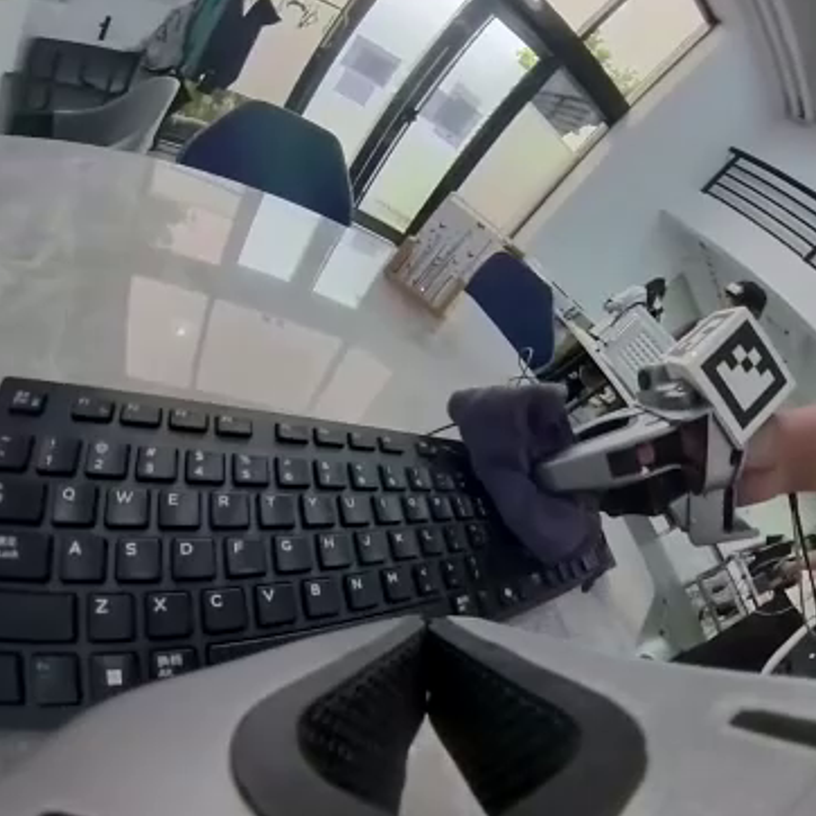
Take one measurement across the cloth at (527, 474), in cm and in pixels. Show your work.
True size: about 13.4 cm
Endpoints: (502, 387), (554, 567)
Size in pixels = sqrt((554 - 502)^2 + (567 - 387)^2) = 187 px
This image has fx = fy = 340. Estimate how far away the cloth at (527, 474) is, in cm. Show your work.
Depth = focal length * true size / size in pixels = 340 * 13.4 / 187 = 24.4 cm
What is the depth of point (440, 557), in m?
0.180
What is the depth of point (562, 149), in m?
2.685
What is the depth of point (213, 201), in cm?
30.0
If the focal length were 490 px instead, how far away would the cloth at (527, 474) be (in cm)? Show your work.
Depth = focal length * true size / size in pixels = 490 * 13.4 / 187 = 35.1 cm
